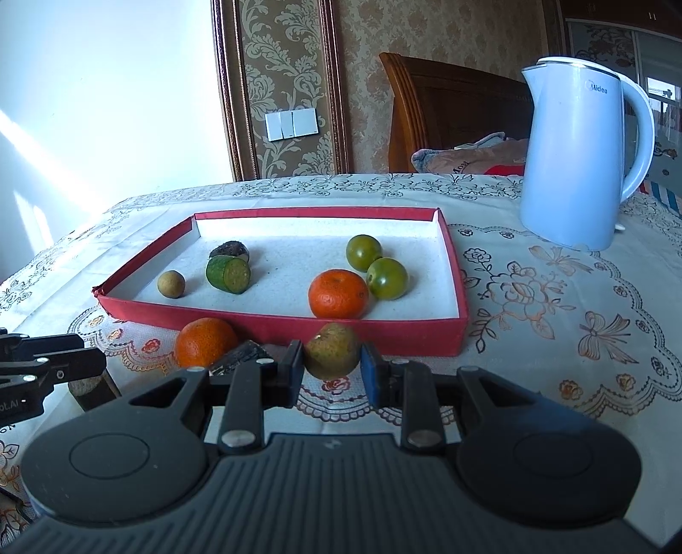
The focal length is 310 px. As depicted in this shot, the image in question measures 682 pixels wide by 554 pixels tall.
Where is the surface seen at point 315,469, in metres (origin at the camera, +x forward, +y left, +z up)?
(0.048, 0.003, -0.035)

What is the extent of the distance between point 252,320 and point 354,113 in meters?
1.088

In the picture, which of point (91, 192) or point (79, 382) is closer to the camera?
point (79, 382)

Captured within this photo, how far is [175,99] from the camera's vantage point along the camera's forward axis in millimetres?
752

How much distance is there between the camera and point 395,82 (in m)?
1.044

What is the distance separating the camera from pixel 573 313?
0.697ft

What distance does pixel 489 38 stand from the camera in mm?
1309

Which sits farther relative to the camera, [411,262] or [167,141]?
[167,141]

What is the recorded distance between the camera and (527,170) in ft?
1.145

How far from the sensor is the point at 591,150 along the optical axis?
256 mm

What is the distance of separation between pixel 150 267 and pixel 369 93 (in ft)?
3.549

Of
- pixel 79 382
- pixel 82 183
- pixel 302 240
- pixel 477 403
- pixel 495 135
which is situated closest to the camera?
pixel 477 403

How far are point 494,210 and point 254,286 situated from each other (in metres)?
0.347

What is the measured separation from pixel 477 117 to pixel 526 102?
0.712 metres

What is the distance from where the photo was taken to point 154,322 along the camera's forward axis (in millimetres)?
243

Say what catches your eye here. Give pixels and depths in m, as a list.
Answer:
- brown fruit (332, 349): 0.131 m

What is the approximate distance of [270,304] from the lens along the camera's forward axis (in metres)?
0.268

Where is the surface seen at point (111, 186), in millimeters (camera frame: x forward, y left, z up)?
(769, 668, 255)
